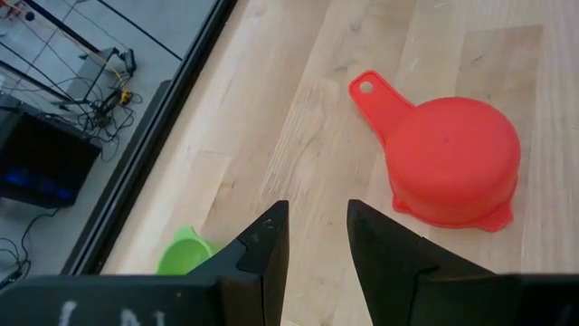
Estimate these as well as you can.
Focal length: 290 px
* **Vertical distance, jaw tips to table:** 10.4 cm.
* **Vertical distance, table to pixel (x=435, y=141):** 4.5 cm.
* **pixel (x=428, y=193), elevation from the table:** 3.8 cm.
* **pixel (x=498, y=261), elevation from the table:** 0.0 cm.
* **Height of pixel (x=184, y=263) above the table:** 2.2 cm.
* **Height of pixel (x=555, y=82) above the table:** 0.0 cm.
